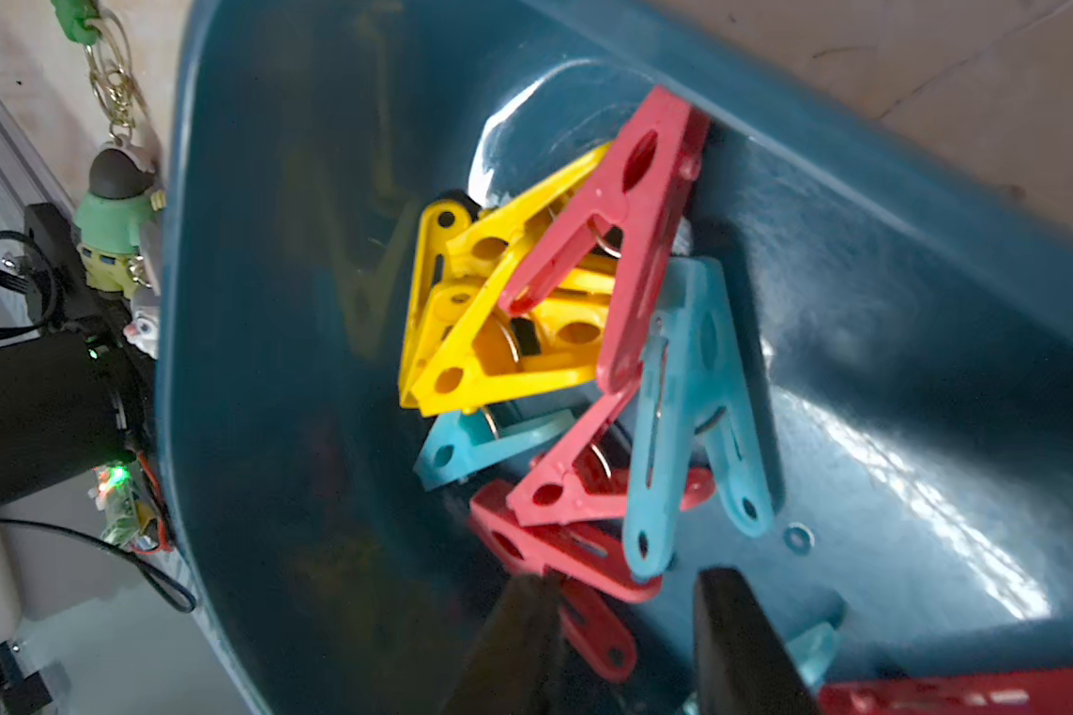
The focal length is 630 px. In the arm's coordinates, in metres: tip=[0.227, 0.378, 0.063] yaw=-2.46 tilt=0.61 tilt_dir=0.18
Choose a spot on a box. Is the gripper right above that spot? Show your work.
Box: pixel (929, 390)
Going straight down, the gripper lands at: (730, 490)
Error right in the picture ≈ 0.035 m
Error up in the picture ≈ 0.027 m
Picture right, in the arm's axes = (cos(yaw), sin(yaw)) = (cos(-2.46), sin(-2.46)) = (-0.777, -0.630)
Picture up, in the arm's axes = (-sin(yaw), cos(yaw)) = (0.630, -0.777)
Move = error right × picture right + error up × picture up = 0.035 × (-0.777, -0.630) + 0.027 × (0.630, -0.777) = (-0.010, -0.043) m
New position = tip + move = (0.227, 0.378) + (-0.010, -0.043) = (0.217, 0.335) m
Distance to move = √((-0.010)² + (-0.043)²) = 0.044 m
Lined up (within 0.02 m)? 0.044 ≥ 0.02, so no
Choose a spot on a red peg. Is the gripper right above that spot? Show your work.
Red peg: pixel (594, 629)
Going straight down, the gripper lands at: (730, 490)
Error right in the picture ≈ -0.035 m
Error up in the picture ≈ -0.044 m
Picture right, in the arm's axes = (cos(yaw), sin(yaw)) = (cos(-2.46), sin(-2.46)) = (-0.777, -0.630)
Picture up, in the arm's axes = (-sin(yaw), cos(yaw)) = (0.630, -0.777)
Move = error right × picture right + error up × picture up = -0.035 × (-0.777, -0.630) + (-0.044) × (0.630, -0.777) = (-0.001, 0.056) m
New position = tip + move = (0.227, 0.378) + (-0.001, 0.056) = (0.226, 0.434) m
Distance to move = √((-0.001)² + 0.056²) = 0.056 m
Lined up (within 0.02 m)? 0.056 ≥ 0.02, so no
